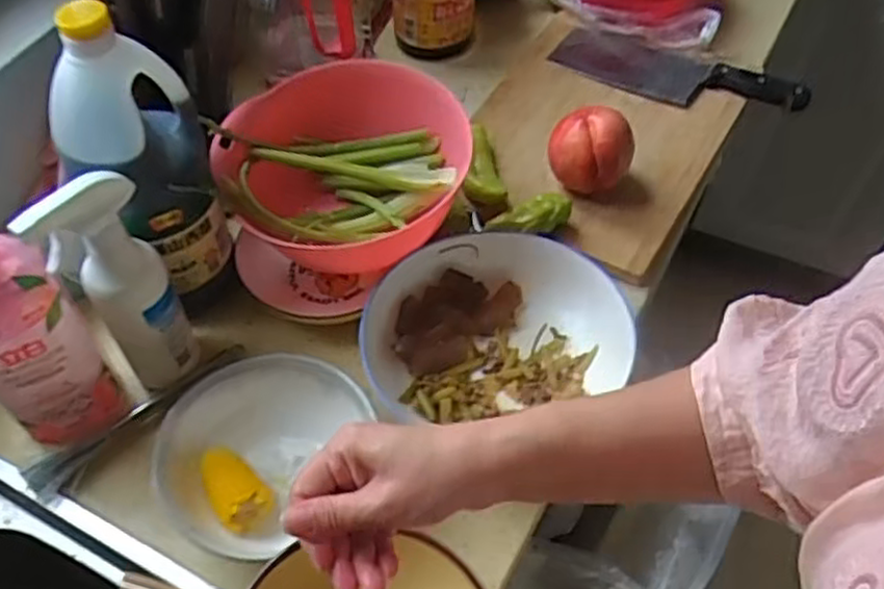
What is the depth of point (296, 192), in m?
0.631
